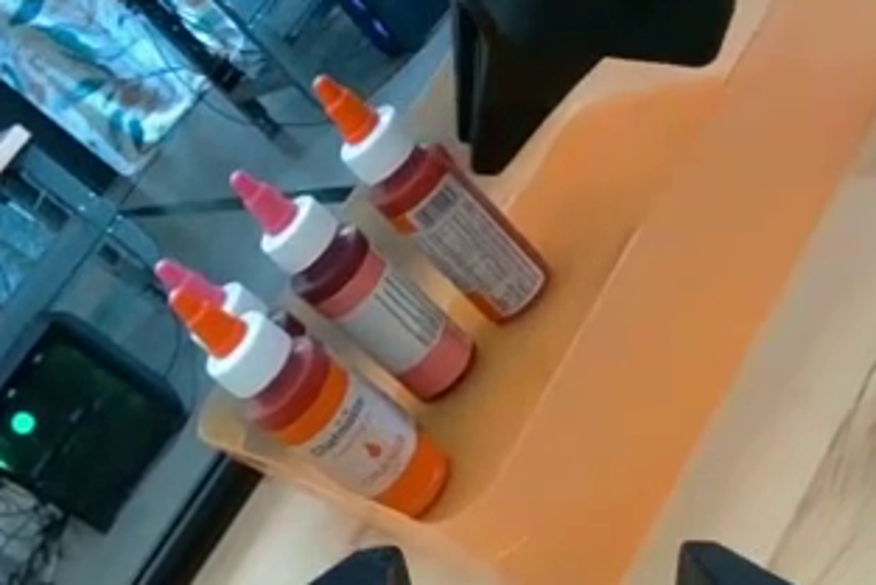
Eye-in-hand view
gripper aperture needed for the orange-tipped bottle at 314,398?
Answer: I'd put it at 3.2 centimetres.
